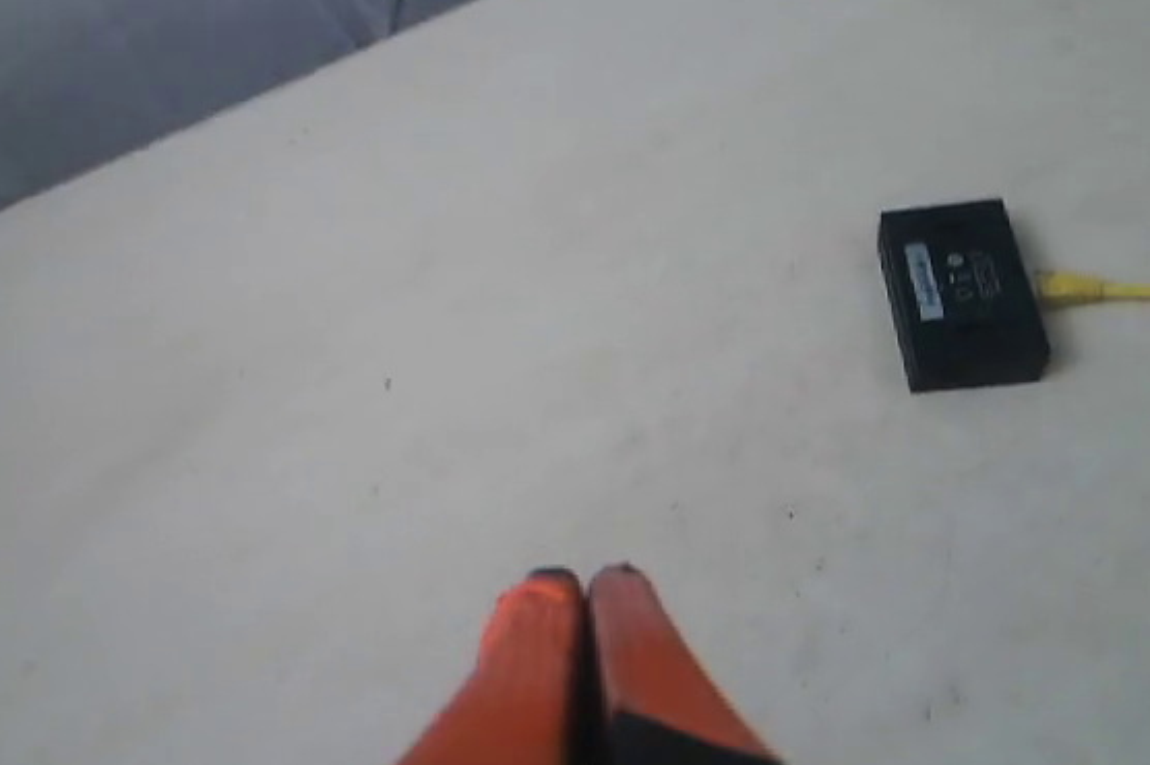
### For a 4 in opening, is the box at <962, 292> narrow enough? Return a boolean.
True

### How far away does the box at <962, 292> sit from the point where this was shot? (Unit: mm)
433

